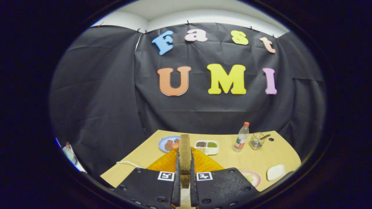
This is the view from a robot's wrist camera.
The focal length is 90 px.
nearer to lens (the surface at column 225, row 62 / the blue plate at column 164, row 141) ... the blue plate at column 164, row 141
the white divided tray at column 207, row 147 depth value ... 54.4 cm
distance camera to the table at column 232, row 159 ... 40.6 cm
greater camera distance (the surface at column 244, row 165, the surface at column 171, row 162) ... the surface at column 244, row 165
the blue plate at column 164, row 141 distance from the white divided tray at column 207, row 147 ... 29.4 cm
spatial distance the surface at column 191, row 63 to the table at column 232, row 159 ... 90.2 cm
